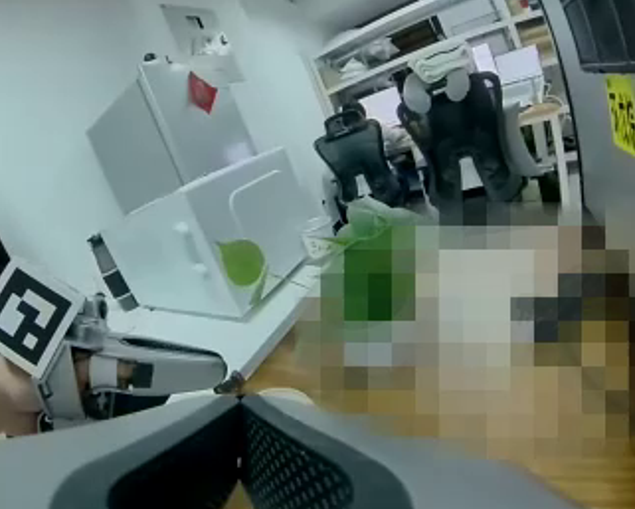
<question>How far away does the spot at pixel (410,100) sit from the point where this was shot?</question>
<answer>That's 4.2 feet.</answer>
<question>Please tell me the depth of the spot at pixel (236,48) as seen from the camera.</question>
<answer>Approximately 6.1 feet.</answer>
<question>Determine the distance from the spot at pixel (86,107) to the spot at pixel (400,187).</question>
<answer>7.0 feet or so.</answer>
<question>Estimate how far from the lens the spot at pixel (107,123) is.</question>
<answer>I'd estimate 3.4 feet.</answer>
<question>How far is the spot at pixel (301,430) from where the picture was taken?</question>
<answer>The depth is 0.3 feet.</answer>
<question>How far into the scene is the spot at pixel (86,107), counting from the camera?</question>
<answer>Roughly 3.7 feet from the viewpoint.</answer>
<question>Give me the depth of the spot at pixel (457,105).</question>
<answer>Maybe 4.3 feet.</answer>
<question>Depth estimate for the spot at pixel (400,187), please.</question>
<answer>7.5 feet or so.</answer>
